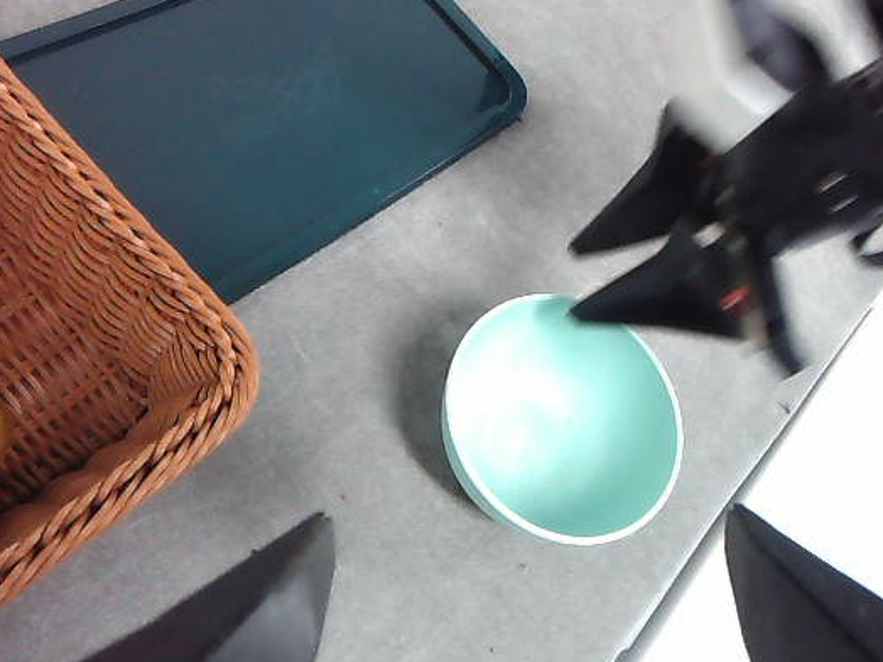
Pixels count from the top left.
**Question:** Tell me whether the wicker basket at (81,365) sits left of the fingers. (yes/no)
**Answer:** yes

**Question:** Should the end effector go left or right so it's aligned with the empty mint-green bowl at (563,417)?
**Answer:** right

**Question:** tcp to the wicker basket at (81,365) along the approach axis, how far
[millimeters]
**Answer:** 191 mm

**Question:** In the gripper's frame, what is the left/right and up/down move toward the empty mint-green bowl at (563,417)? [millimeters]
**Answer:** 15 mm to the right, then 109 mm down

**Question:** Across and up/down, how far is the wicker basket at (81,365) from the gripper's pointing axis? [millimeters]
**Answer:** 187 mm to the left, then 48 mm down

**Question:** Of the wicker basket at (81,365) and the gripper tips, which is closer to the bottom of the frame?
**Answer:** the gripper tips

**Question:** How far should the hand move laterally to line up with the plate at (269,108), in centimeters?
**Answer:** 14.1 cm to the left

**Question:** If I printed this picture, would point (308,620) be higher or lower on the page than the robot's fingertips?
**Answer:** lower

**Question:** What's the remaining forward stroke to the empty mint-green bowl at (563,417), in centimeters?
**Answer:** 26.7 cm

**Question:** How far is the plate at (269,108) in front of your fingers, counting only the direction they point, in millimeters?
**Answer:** 323 mm

